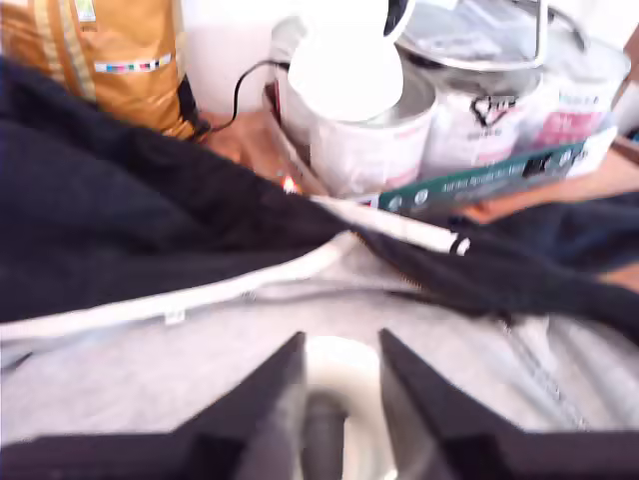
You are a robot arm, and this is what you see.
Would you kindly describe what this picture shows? A blurry close view shows gripper fingers over a grey fabric surface with dark cloth and pale edging, with several round containers and an orange-brown bag behind it.
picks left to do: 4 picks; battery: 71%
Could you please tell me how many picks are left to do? 4 picks
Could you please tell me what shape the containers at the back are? Roughly cylindrical
Which sits in front relative to the camera, the spot at (324, 439) or pixel (291, 123)? spot at (324, 439)
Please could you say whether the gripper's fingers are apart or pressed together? Apart
